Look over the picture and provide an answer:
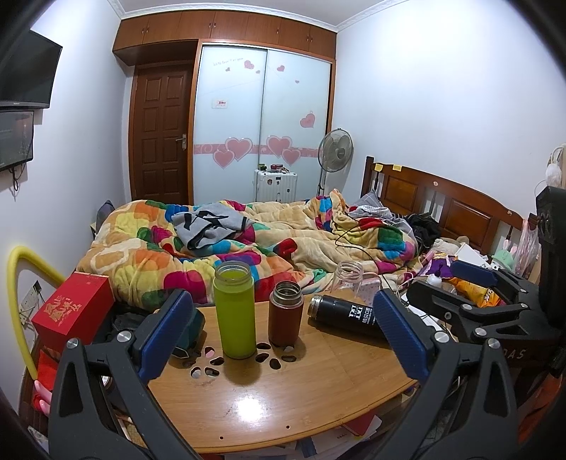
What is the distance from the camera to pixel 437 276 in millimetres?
732

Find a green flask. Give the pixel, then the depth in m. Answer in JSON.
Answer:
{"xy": [235, 310], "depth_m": 0.302}

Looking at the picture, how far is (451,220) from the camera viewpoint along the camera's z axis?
3.513 feet

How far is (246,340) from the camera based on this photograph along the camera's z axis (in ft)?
1.092

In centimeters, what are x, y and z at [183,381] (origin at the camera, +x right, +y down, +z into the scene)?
(-17.1, 26.0, 27.3)

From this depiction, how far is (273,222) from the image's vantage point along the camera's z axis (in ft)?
3.819

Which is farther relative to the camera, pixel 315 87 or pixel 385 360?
pixel 315 87

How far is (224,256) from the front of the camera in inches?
28.97

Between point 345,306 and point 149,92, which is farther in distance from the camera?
point 149,92

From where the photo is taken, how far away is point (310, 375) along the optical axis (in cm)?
31.8

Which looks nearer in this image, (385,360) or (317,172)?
(385,360)

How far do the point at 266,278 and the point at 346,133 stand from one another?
1735 millimetres

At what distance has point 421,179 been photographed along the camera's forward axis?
1.267 m

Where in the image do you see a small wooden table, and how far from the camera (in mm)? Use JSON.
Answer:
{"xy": [283, 396], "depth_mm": 275}

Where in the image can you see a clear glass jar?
(348, 276)

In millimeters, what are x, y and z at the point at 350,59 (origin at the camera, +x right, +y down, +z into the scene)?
(735, -1863, 1780)

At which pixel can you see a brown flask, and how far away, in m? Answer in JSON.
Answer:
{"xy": [286, 313], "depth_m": 0.346}

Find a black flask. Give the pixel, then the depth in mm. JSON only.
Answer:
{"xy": [345, 315], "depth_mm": 407}

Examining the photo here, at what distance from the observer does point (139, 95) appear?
1.926m

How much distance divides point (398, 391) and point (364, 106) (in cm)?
215.9

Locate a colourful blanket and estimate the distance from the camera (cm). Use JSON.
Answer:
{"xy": [248, 244], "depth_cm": 86.6}

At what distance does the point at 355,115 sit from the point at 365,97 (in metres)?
0.240

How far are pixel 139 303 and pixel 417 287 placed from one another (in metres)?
0.709
